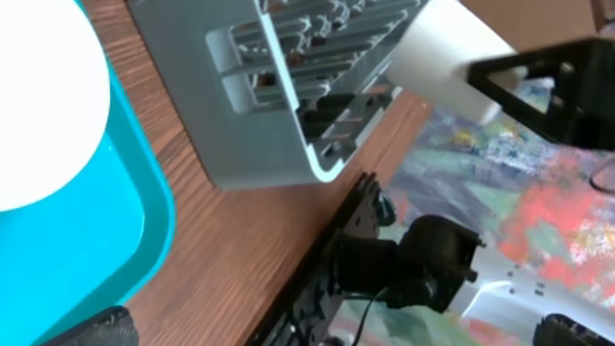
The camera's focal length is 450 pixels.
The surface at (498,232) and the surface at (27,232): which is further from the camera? The surface at (498,232).
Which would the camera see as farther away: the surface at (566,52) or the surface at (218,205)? The surface at (218,205).
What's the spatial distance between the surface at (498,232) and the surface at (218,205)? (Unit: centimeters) 82.8 centimeters.
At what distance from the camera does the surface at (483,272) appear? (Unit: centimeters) 40.4 centimeters.
